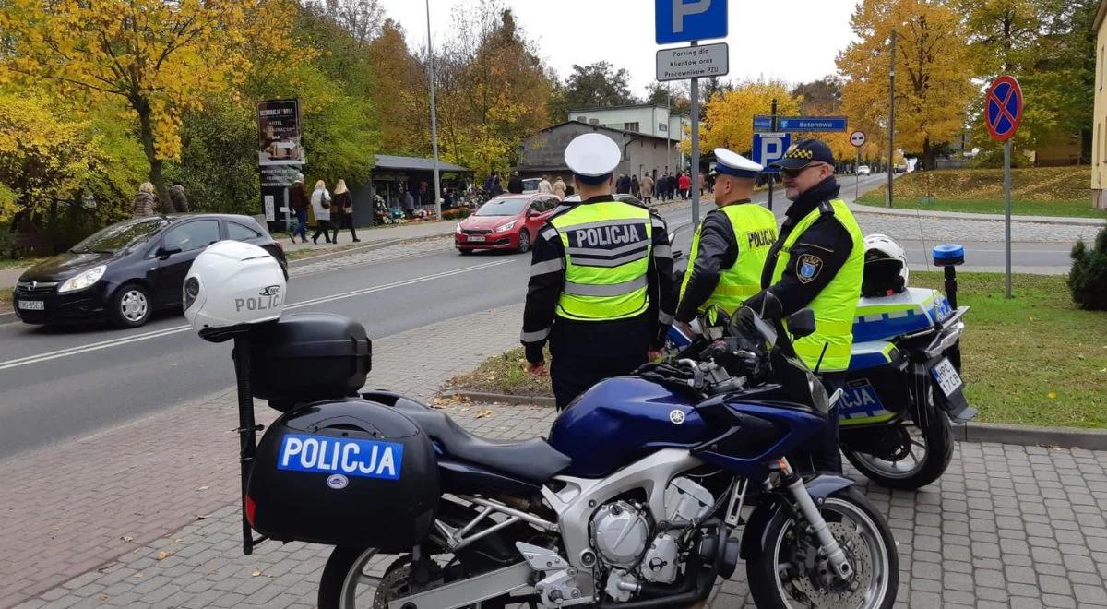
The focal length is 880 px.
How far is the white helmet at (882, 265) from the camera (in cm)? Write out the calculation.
Edges: (884, 234), (884, 297)
Real size ~ 34.9 cm
Apparent size = 297 - 234 = 63 px
Depth = focal length * real size / apparent size = 880 * 34.9 / 63 = 487.5 cm
